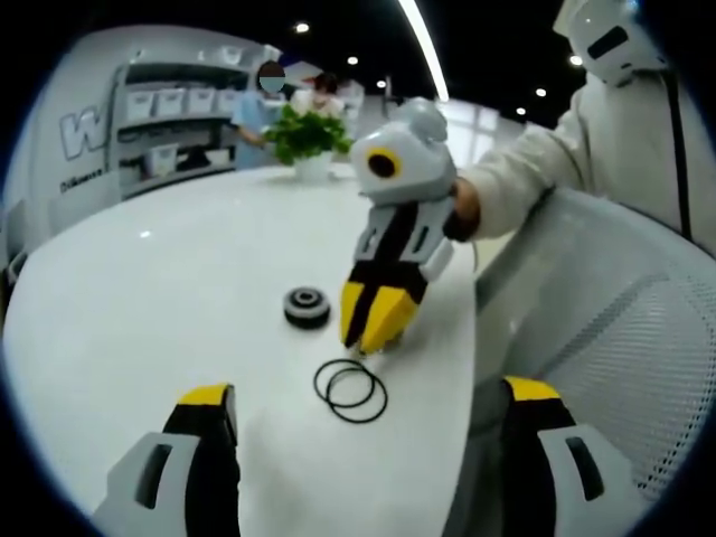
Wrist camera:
Question: What's the z-distance of the spot at pixel 210,243 from the camera (millimeters)? Roughly is fine. Format: JSON
Answer: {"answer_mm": 320}

Question: Estimate the camera's range to the spot at pixel 440,291. Give it in millimeters. Roughly is fine. Format: JSON
Answer: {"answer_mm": 288}

Question: Can you tell if the spot at pixel 354,82 is more than 2400mm away from the camera? Format: JSON
Answer: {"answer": true}

Question: Which object, the spot at pixel 380,307 or the spot at pixel 303,311, has more distance to the camera? Format: JSON
Answer: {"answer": "spot at pixel 303,311"}

Question: What distance is the spot at pixel 269,329 from the camera at (millimeters)? Roughly is fine. Format: JSON
Answer: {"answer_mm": 194}

Question: What's the camera depth reading for the spot at pixel 222,143 (millimeters)? Roughly is fine. Format: JSON
Answer: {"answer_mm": 2079}

